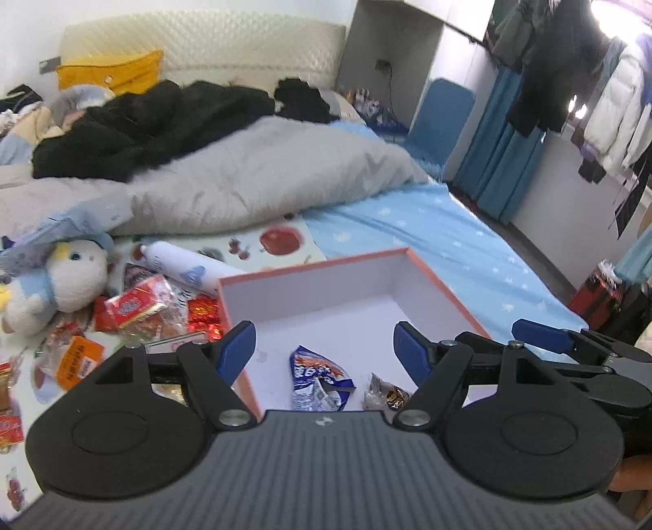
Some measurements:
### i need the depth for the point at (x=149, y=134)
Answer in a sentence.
The distance between the lens and the point at (x=149, y=134) is 66.4 cm.

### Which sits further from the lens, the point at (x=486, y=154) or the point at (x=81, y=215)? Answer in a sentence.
Of the point at (x=81, y=215) and the point at (x=486, y=154), the one sitting further away is the point at (x=486, y=154).

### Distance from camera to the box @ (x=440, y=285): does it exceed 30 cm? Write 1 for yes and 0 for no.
1

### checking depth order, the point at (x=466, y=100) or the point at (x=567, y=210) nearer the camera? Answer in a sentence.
Of the point at (x=466, y=100) and the point at (x=567, y=210), the shallower in depth is the point at (x=466, y=100).

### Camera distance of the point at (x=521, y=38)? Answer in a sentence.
The distance between the lens and the point at (x=521, y=38) is 97.0 cm.

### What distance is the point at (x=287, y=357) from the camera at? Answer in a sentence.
From the lens, the point at (x=287, y=357) is about 44.8 cm away.

